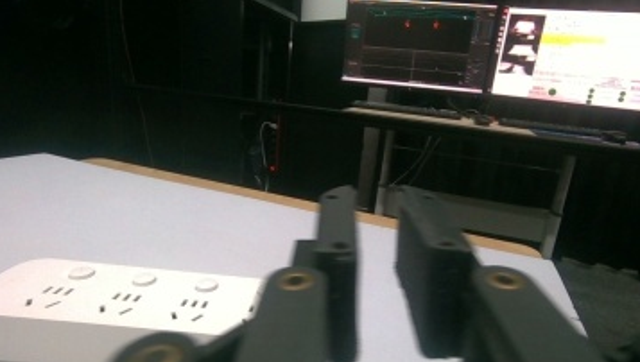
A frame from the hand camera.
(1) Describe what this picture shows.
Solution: A dark gripper reaches over a pale tabletop with a white power strip on it, while two lit monitors stand on a desk in the dim background.
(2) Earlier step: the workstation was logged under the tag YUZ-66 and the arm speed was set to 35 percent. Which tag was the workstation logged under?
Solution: The workstation was logged under the tag YUZ-66.
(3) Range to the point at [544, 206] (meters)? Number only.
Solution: 1.96
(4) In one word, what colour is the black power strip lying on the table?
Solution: White
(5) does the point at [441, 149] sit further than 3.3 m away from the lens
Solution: no
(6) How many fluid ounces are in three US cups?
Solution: Three US cups hold 24 US fluid ounces.
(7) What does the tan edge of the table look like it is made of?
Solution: Wood or wood-like board
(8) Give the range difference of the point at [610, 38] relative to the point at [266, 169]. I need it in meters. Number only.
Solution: -0.91
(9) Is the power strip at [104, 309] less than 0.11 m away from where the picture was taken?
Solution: no
